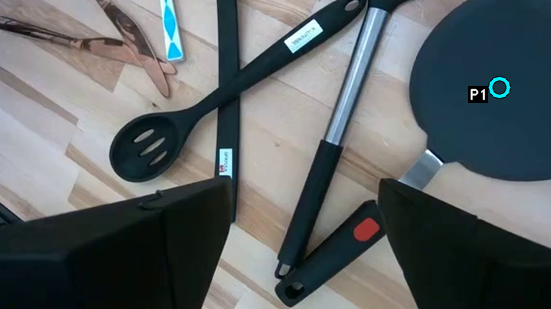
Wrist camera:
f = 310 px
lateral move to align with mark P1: right by 0.141 m
